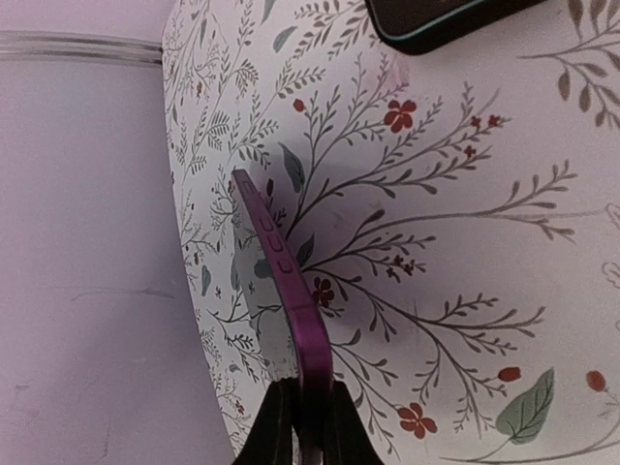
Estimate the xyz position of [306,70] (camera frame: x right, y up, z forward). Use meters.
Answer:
(0.000, 0.082, 0.158)

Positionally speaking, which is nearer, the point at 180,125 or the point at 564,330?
the point at 564,330

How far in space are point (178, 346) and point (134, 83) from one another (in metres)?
0.370

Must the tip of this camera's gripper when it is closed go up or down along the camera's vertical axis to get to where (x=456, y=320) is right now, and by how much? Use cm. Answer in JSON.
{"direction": "up", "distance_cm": 1.9}

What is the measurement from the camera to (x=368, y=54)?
12.7cm

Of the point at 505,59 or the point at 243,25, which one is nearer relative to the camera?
the point at 505,59

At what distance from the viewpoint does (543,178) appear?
0.266 ft

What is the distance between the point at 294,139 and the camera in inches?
6.64

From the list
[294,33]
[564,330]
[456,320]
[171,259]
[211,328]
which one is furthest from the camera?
[171,259]

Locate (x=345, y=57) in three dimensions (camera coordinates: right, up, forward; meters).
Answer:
(0.017, 0.078, 0.138)

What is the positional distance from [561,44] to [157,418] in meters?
0.434

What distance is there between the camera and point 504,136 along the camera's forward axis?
9.0 centimetres

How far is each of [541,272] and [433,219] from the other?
43 millimetres

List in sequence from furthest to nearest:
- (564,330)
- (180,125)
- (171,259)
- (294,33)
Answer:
(171,259) > (180,125) > (294,33) > (564,330)

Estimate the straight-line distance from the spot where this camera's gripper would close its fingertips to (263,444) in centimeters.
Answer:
3.5

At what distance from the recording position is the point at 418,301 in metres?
0.119

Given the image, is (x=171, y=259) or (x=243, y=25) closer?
(x=243, y=25)

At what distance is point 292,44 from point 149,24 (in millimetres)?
365

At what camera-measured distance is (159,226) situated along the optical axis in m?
0.381

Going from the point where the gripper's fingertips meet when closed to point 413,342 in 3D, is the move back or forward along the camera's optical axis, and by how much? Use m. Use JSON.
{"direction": "forward", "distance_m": 0.028}

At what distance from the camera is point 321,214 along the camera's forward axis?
6.22 inches

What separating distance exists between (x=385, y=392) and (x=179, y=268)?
1.033 feet

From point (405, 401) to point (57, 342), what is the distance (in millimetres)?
341

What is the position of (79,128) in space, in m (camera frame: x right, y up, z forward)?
(-0.293, 0.129, 0.345)

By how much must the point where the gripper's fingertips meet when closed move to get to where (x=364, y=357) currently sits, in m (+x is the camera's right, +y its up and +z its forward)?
(0.026, -0.007, 0.048)

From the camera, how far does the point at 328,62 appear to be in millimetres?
146

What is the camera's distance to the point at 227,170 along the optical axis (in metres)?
0.230
